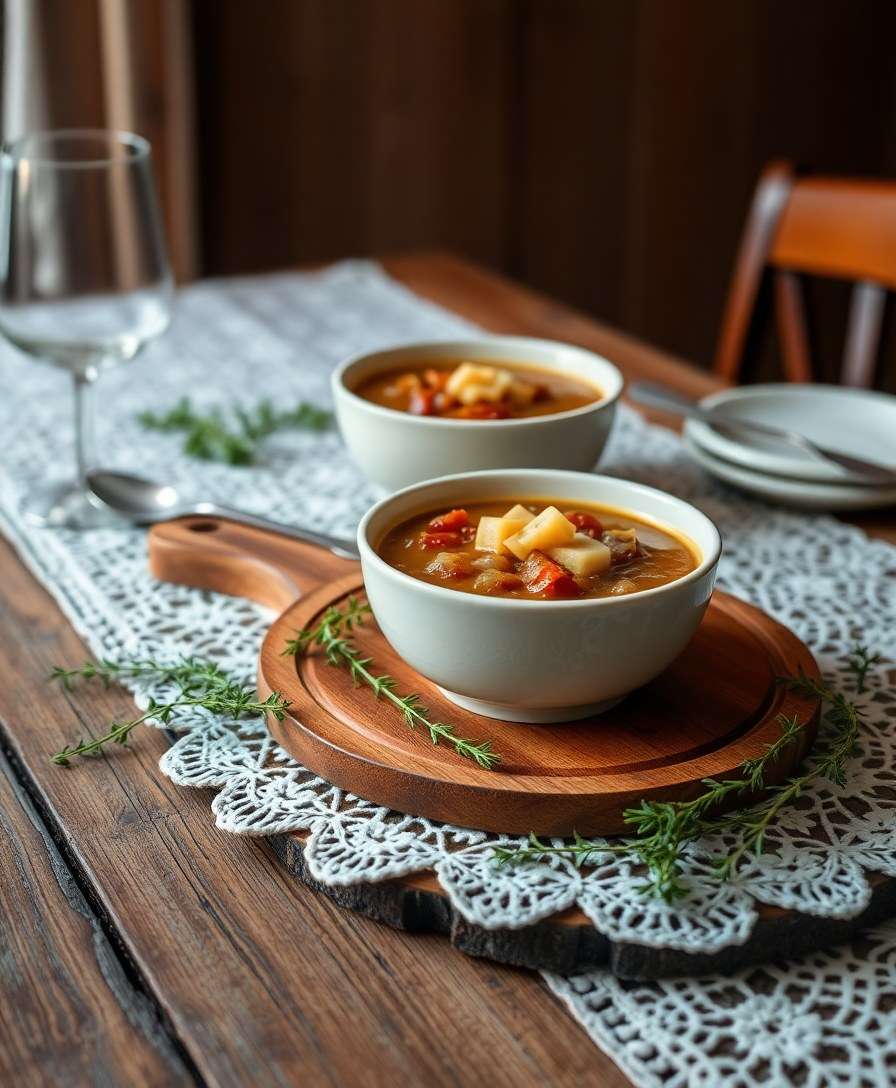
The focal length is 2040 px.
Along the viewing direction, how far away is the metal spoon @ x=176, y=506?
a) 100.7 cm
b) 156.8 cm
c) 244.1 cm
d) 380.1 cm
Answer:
a
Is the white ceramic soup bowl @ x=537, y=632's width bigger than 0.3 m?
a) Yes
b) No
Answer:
b
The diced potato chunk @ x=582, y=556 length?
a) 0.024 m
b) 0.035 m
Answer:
a
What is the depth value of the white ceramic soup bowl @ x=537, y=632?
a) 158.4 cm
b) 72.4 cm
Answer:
b
